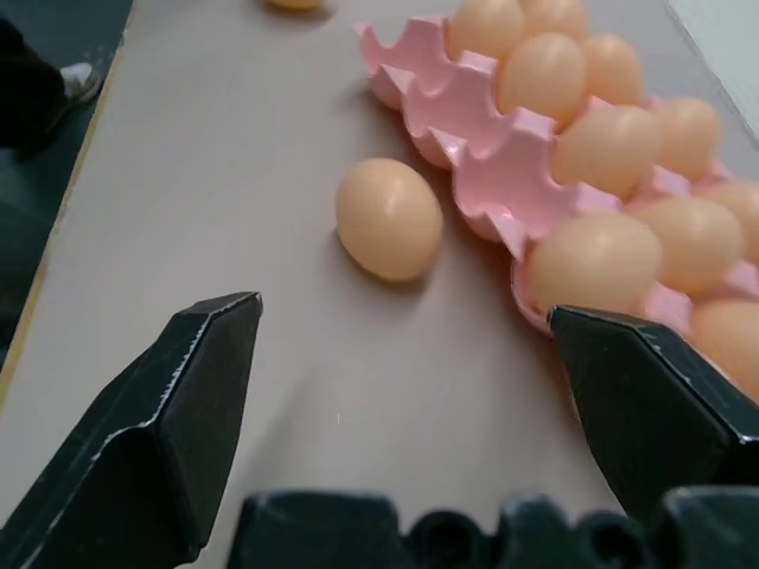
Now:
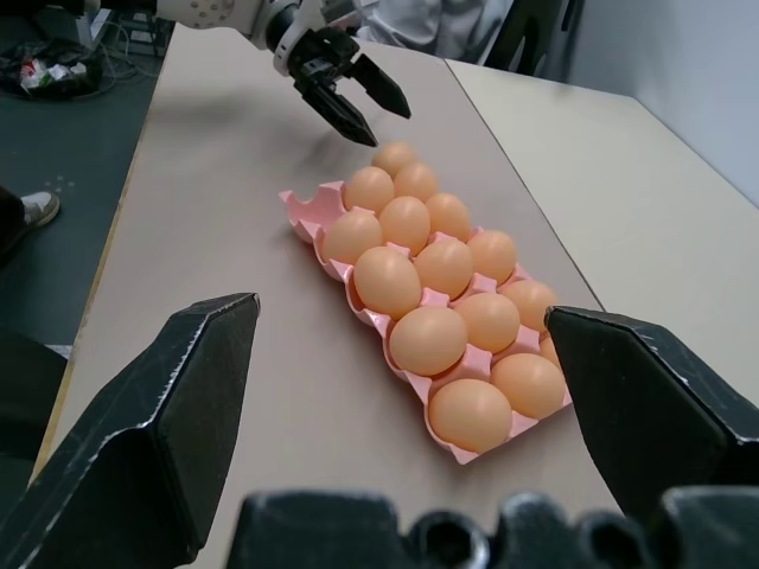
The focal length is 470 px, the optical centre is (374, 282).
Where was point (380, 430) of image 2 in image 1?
[499, 403]
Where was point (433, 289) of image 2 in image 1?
[593, 186]
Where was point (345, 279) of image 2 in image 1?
[453, 160]
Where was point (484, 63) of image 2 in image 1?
out of view
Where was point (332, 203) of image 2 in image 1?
[430, 46]
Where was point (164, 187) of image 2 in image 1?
[183, 15]
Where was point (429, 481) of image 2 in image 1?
[576, 490]
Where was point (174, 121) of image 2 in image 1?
out of view
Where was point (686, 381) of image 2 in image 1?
on the gripper
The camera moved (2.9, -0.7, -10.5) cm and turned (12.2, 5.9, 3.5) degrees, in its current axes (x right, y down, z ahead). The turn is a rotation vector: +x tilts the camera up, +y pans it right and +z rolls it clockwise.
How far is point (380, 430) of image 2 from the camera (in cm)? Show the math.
In image 1: (499, 403)
Lens distortion: small
With the camera's turn undone = (499, 403) rotated by (-12.2, -5.9, -3.5) degrees = (467, 506)
Disparity in x = 467 - 380 = 87 px
Pixels from centre = 467 - 374 = 93 px
Depth = (focal length * move right - pixels from centre * move ahead) / disparity = (470 * 2.9 - 93 * (-10.5)) / 87 = (1363 - (-976.5)) / 87 = 2339.5 / 87 = 26.9 cm
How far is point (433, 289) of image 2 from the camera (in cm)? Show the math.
In image 1: (593, 186)
Lens distortion: small
With the camera's turn undone = (593, 186) rotated by (-12.2, -5.9, -3.5) degrees = (530, 278)
Disparity in x = 530 - 433 = 97 px
Pixels from centre = 530 - 374 = 156 px
Depth = (focal length * move right - pixels from centre * move ahead) / disparity = (470 * 2.9 - 156 * (-10.5)) / 97 = (1363 - (-1638)) / 97 = 3001 / 97 = 30.9 cm
